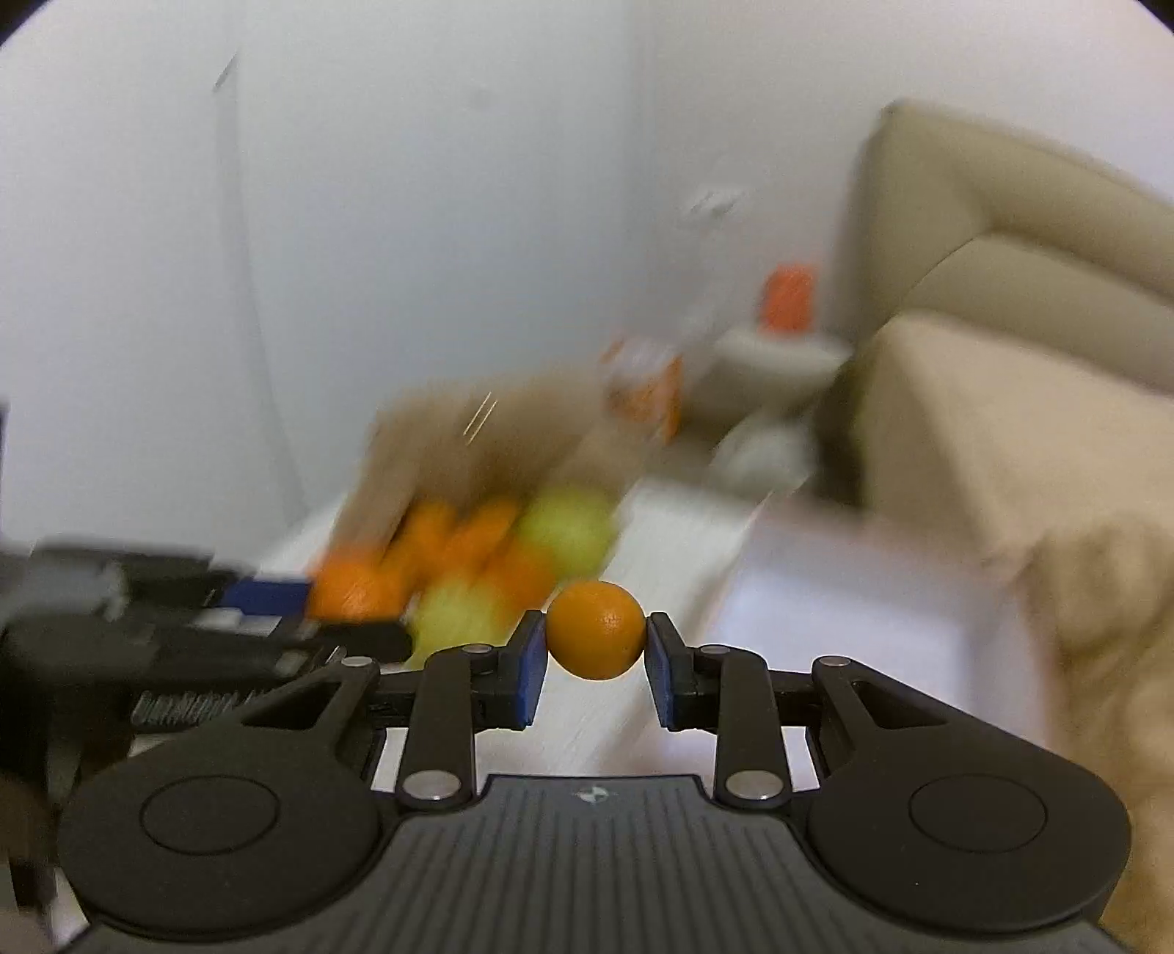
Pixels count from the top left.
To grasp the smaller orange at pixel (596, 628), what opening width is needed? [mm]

23

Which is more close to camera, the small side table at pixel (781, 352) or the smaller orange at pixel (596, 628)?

smaller orange

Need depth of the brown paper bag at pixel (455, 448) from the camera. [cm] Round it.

40

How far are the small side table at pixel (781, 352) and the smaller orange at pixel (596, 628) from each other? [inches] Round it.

53

